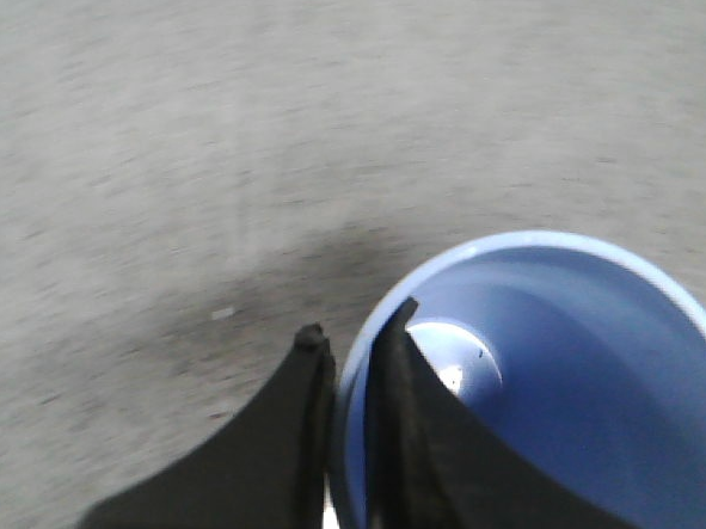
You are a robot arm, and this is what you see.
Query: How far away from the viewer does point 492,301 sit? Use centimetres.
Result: 18.0 cm
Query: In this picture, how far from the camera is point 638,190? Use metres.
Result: 0.280 m
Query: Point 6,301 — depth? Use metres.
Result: 0.239 m
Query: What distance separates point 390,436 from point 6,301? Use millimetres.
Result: 205 mm
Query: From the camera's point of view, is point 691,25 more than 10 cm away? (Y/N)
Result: Y
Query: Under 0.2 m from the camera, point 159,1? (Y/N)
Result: N
